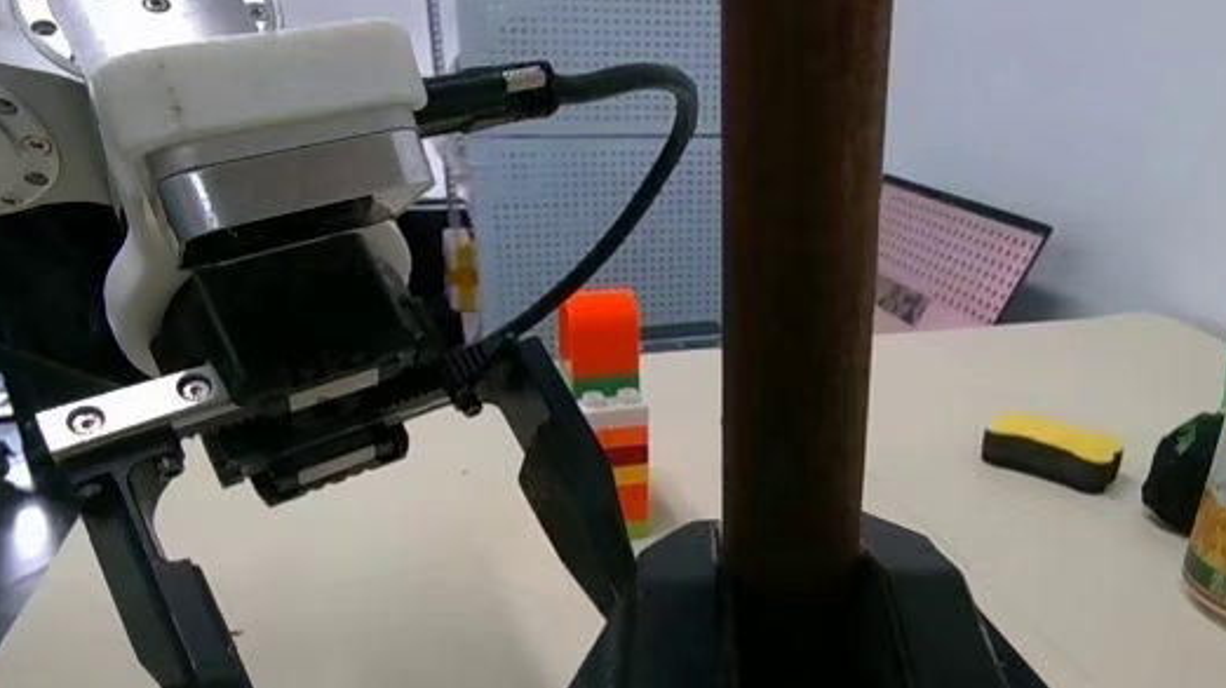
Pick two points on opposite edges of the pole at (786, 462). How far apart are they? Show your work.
True span ≈ 1.1 cm
Endpoints: (724, 462), (860, 462)
Span in pixels = 860 - 724 = 136 px
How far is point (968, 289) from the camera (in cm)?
94.6
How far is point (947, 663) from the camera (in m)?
0.068
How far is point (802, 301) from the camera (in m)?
0.071
